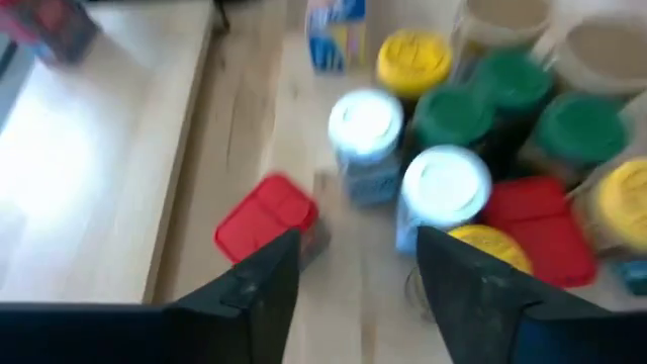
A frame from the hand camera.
- Check if the spot at [354, 238] is closer to camera than the spot at [469, 246]. (yes/no)
= no
- Check if the spot at [473, 232] is closer to camera than the spot at [62, 331]. (yes/no)
= no
- Check if the spot at [314, 170] is closer to camera than the spot at [285, 196]. (yes/no)
= no
- Find the depth of the spot at [328, 39]. [millimeters]
= 313
